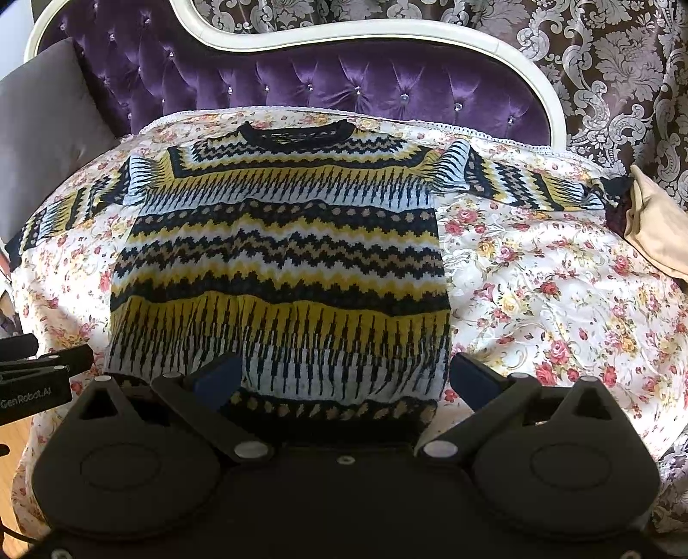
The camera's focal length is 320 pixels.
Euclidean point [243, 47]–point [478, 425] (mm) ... 747
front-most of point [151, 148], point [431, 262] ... point [431, 262]
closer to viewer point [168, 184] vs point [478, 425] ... point [478, 425]
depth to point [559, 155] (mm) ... 472
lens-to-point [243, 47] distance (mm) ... 521
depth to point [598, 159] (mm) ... 469
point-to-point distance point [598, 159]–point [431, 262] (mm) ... 518
